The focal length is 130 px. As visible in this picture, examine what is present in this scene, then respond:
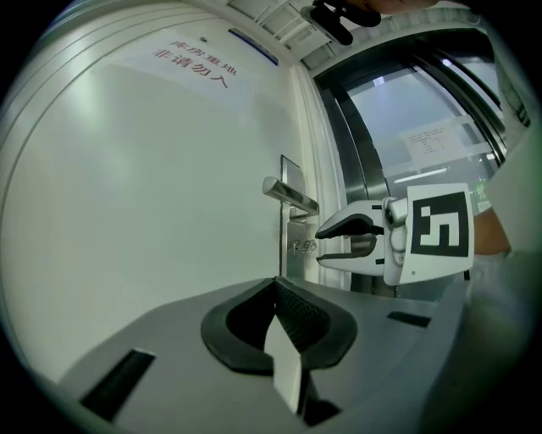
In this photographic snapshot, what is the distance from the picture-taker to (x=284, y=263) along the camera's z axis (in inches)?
8.67

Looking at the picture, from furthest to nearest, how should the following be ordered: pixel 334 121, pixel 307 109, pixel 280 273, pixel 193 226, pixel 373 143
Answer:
pixel 334 121
pixel 373 143
pixel 307 109
pixel 280 273
pixel 193 226

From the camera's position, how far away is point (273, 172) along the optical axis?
245 mm

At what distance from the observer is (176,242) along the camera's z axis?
12.0cm

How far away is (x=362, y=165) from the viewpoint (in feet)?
1.856

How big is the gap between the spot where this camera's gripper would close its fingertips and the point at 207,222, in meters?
0.105

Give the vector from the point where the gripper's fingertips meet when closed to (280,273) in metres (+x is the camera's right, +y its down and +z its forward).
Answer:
(0.009, 0.048, 0.108)

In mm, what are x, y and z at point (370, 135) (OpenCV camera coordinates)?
(561, -462, 545)

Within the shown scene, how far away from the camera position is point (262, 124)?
9.66 inches

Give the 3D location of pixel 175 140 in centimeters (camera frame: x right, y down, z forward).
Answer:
(-12.2, -9.8, 12.7)

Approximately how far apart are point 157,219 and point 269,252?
0.164 m

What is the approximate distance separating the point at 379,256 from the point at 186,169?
0.252 meters

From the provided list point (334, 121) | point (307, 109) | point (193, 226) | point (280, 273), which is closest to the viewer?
point (193, 226)

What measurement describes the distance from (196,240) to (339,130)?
826mm

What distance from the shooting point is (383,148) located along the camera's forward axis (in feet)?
1.624

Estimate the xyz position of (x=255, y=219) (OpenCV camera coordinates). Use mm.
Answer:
(-25, 4, 200)

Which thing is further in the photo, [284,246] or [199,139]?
[284,246]

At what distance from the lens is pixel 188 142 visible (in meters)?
0.138

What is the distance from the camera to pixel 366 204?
15.0cm

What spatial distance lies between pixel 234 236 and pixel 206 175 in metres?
0.090

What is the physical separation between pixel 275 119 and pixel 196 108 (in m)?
0.203

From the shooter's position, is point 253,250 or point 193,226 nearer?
point 193,226

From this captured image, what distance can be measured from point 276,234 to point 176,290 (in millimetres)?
169

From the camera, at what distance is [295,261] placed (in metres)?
0.236

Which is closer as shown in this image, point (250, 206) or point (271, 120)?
point (250, 206)

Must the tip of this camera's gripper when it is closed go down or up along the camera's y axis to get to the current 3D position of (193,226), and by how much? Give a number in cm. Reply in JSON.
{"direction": "up", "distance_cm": 4.2}

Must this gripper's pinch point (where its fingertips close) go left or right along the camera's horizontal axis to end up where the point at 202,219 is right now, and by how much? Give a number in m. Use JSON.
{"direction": "left", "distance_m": 0.091}
